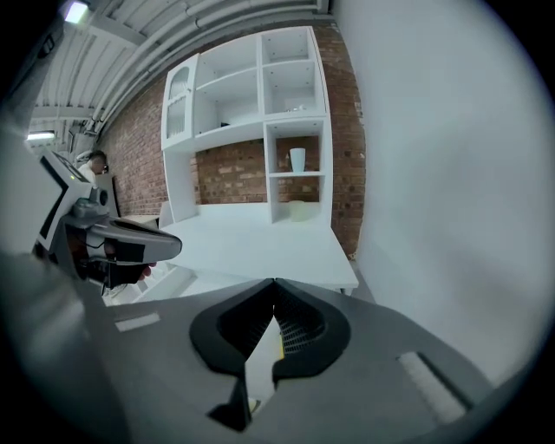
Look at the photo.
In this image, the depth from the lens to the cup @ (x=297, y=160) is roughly 63.0 centimeters.
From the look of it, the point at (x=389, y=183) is 54.7 centimeters from the camera.
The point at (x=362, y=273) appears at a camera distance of 83.7 centimeters.
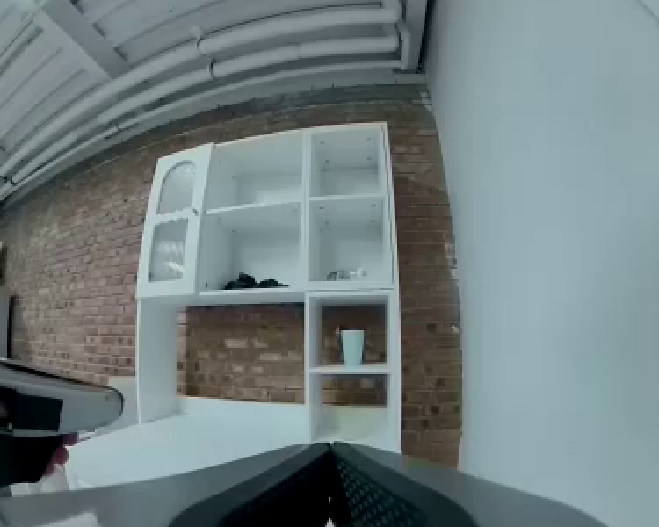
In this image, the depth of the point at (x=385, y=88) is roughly 152.4 centimeters.
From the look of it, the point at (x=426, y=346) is 106.8 centimeters from the camera.
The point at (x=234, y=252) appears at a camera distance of 122.0 centimeters.
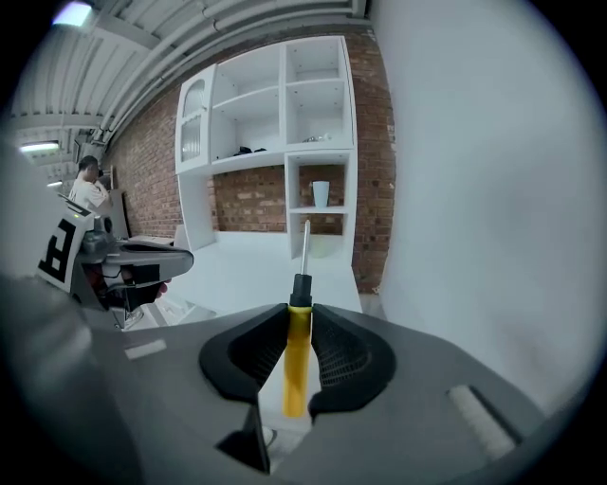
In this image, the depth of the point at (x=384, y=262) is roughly 98.4 centimeters.
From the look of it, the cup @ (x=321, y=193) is 66.7 centimeters from the camera.
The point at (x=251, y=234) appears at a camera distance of 97.5 centimeters.
